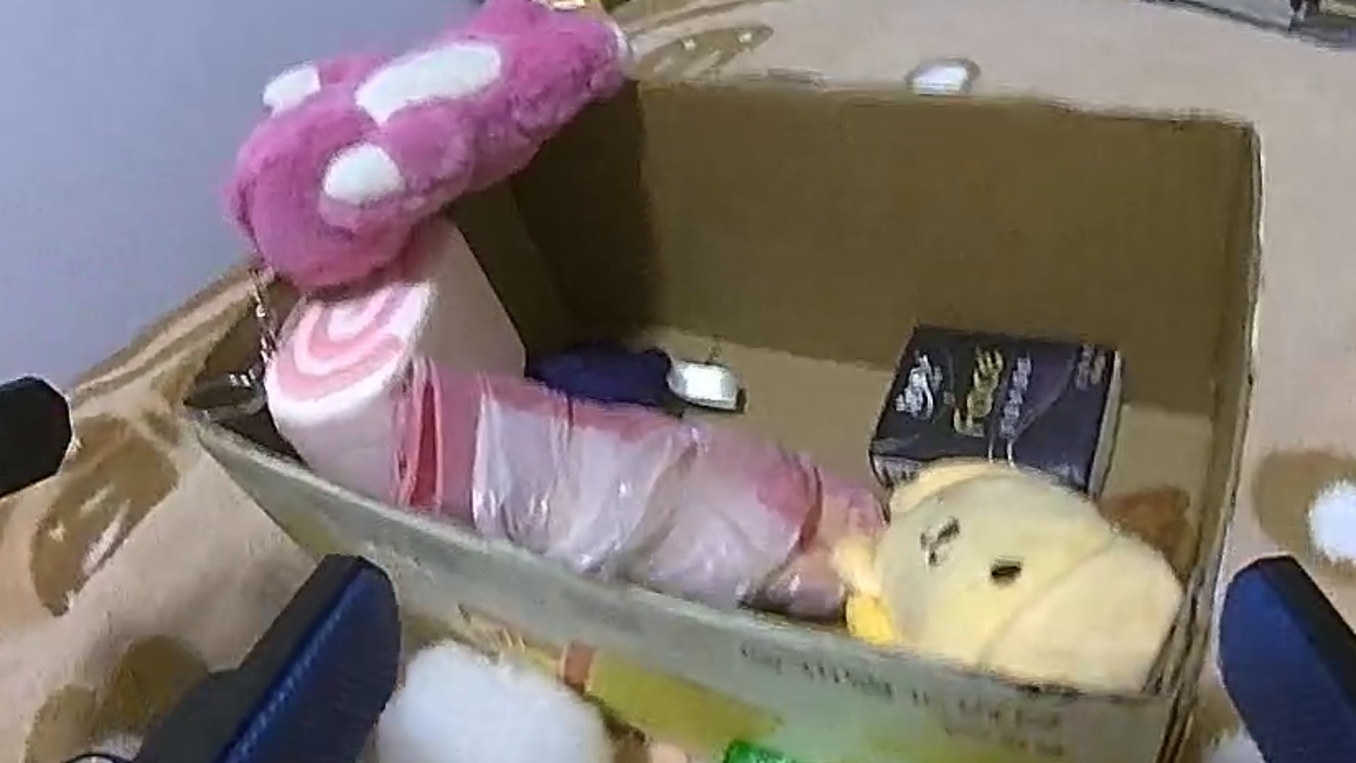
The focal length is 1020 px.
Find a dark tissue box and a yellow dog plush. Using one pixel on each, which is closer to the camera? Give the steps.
Dark tissue box: pixel (997, 406), depth ≈ 27.8 cm
Yellow dog plush: pixel (1030, 587), depth ≈ 18.6 cm
Comparison: 18.6 < 27.8
Answer: yellow dog plush
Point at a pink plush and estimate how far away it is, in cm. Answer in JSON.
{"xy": [412, 134], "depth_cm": 23.3}
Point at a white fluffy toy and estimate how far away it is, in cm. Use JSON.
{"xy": [495, 752], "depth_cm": 21.1}
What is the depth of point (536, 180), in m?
0.33
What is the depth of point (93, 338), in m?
1.04
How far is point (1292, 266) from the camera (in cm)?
34.4
